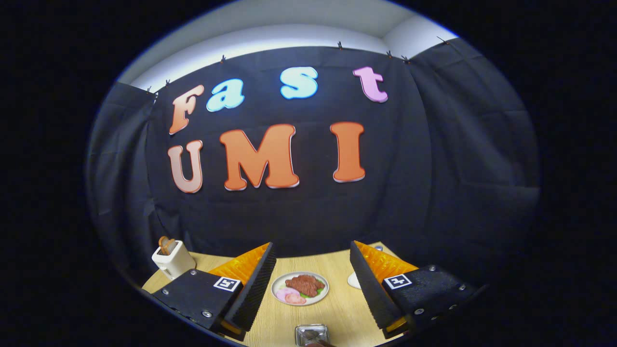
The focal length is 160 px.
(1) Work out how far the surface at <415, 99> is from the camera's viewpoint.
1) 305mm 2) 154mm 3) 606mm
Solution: 3
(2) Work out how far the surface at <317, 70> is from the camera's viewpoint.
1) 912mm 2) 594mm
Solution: 2
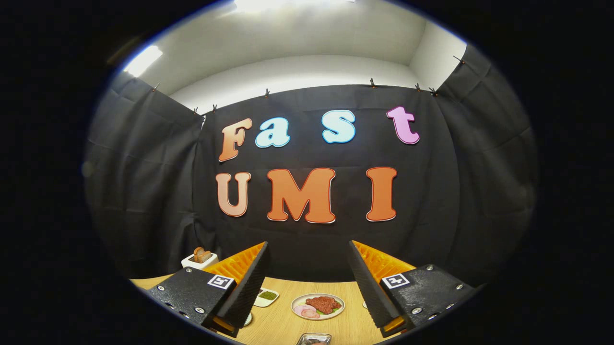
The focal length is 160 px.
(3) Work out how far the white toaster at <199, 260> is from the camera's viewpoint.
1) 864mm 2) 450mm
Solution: 2
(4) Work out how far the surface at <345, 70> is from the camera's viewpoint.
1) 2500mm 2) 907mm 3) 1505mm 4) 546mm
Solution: 2
